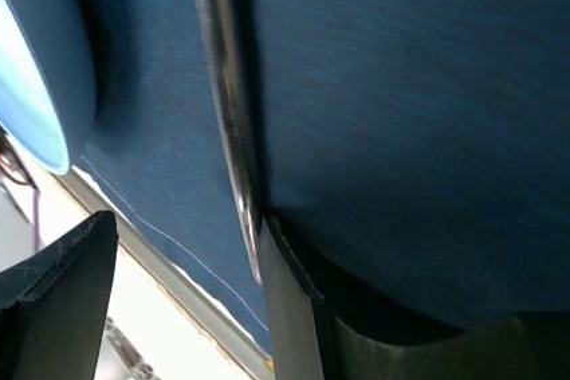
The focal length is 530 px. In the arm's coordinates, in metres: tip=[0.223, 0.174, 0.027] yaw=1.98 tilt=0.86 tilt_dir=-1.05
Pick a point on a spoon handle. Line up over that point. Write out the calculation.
Spoon handle: at (216, 38)
Where the gripper would land: (228, 191)
Error right in the image ≈ 0.000 m
Error up in the image ≈ 0.063 m
Image right, in the arm's axes = (cos(yaw), sin(yaw)) = (cos(1.98), sin(1.98)) = (-0.398, 0.917)
Image up, in the arm's axes = (-sin(yaw), cos(yaw)) = (-0.917, -0.398)
Move = error right × image right + error up × image up = 0.000 × (-0.398, 0.917) + 0.063 × (-0.917, -0.398) = (-0.058, -0.025) m
Goal = tip + move = (0.223, 0.174) + (-0.058, -0.025) = (0.165, 0.149) m
Distance to move = √((-0.058)² + (-0.025)²) = 0.063 m
Lined up before moving (within 0.02 m)? 0.063 ≥ 0.02, so no
